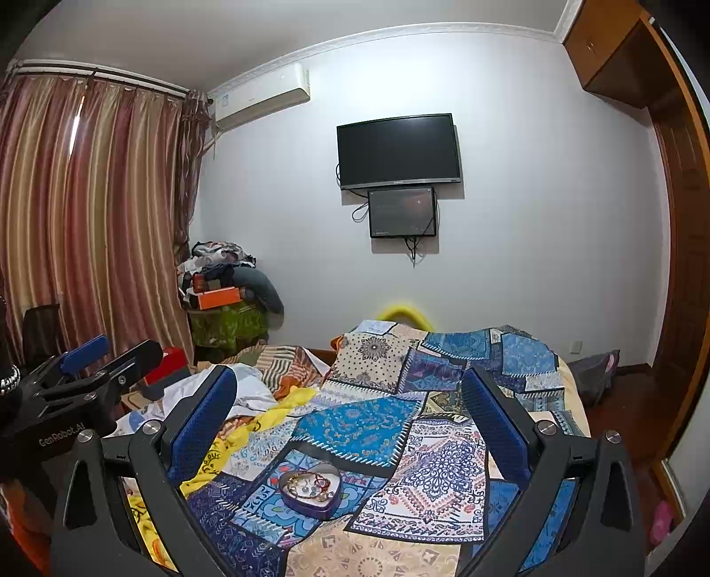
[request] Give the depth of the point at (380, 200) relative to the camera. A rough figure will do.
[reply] about 5 feet
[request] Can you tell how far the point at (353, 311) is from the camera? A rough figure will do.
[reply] about 6 feet
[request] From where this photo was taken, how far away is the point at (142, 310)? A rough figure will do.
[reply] about 5 feet
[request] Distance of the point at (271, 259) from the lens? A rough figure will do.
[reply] about 6 feet
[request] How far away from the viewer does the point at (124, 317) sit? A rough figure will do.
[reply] about 4 feet
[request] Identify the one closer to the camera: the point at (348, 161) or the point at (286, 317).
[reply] the point at (348, 161)
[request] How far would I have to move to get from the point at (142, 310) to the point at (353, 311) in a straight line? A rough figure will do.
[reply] about 5 feet
